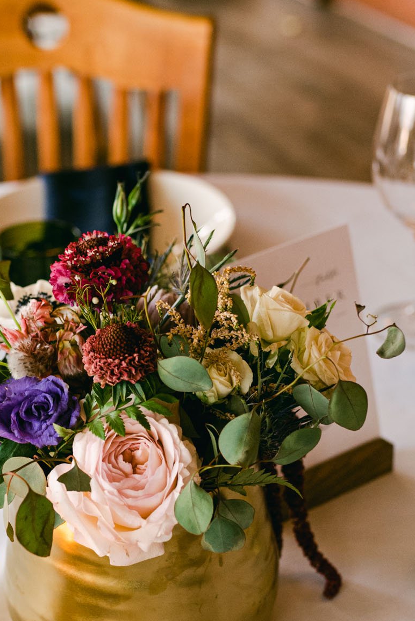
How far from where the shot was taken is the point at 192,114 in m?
1.48

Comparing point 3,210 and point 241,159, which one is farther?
point 241,159

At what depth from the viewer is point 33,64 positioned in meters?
1.50

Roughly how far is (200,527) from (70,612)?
148mm

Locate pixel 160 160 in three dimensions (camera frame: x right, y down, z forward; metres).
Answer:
(-0.07, -0.21, 1.51)

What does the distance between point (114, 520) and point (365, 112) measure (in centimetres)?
339

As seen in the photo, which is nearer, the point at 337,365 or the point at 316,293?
the point at 337,365

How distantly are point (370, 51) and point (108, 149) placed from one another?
4.81 feet

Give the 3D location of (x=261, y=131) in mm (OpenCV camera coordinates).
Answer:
(179, -598, 3659)

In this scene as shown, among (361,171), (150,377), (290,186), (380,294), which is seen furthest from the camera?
(361,171)

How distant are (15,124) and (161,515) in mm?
1094

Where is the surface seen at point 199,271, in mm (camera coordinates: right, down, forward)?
(-4, -19, 521)

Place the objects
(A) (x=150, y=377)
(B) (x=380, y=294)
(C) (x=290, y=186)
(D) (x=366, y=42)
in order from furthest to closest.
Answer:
(D) (x=366, y=42), (C) (x=290, y=186), (B) (x=380, y=294), (A) (x=150, y=377)

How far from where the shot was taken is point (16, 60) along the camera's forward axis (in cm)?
149

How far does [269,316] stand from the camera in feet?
1.80

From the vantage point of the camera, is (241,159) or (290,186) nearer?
(290,186)

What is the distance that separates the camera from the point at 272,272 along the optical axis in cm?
76

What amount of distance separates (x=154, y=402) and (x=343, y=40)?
412cm

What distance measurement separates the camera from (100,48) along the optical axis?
1.50 meters

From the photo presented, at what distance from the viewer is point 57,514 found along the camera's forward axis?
566mm

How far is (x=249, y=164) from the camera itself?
3399mm

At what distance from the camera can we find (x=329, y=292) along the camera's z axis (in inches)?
31.8

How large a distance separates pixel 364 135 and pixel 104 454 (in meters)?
3.16
